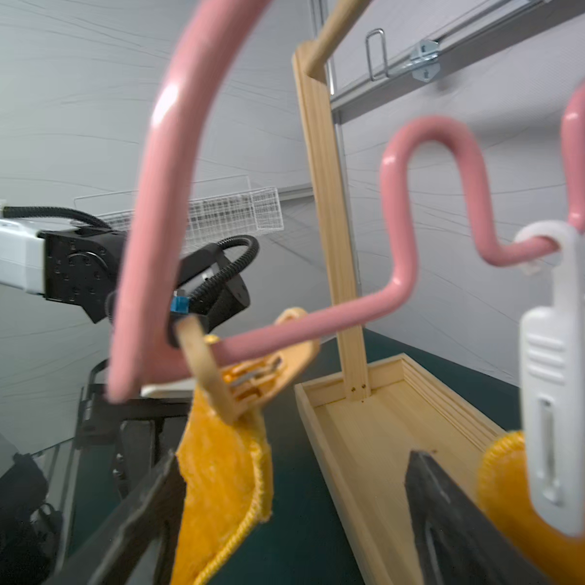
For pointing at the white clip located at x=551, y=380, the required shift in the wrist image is up.
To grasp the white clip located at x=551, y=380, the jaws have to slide right.
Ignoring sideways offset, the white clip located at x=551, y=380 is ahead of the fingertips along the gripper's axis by 1 cm.
